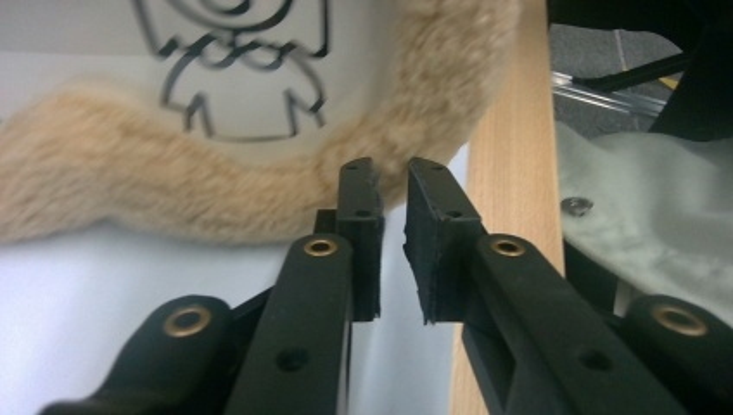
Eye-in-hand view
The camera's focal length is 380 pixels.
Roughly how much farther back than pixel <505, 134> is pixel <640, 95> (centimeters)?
Around 76.7 cm deeper.
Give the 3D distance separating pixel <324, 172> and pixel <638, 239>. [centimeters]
I get 17.2 cm.
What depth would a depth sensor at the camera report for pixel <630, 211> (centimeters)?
Its depth is about 21.0 cm.
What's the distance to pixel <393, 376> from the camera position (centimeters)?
Its depth is about 12.2 cm.
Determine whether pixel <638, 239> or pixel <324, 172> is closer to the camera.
It's pixel <324, 172>.
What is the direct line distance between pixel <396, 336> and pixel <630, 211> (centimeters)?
They're about 16.6 cm apart.
